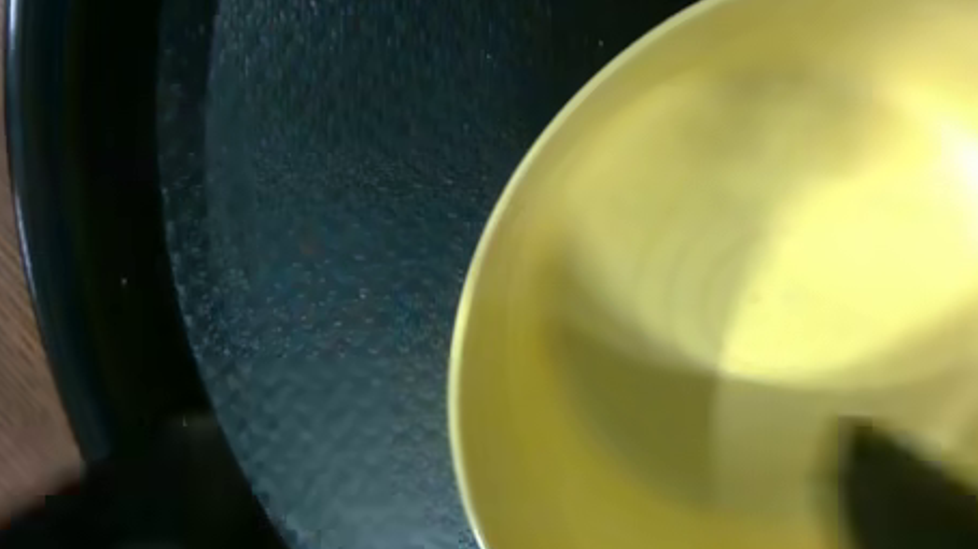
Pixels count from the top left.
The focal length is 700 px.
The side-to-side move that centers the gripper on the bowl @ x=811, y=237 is 5.5 cm right.
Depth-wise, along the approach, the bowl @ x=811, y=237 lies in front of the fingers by 4.5 cm.
